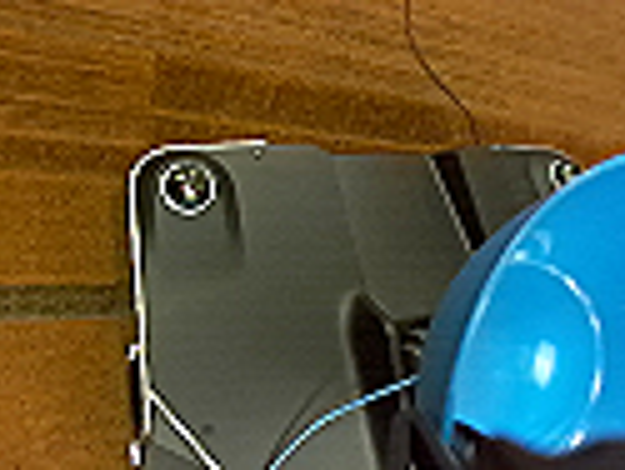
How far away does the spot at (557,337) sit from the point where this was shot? 7.2 in
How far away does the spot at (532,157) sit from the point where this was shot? 26.3 in
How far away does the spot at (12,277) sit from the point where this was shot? 26.8 in
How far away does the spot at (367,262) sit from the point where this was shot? 19.9 in
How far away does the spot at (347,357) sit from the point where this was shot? 17.8 in
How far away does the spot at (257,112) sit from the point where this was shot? 34.0 in
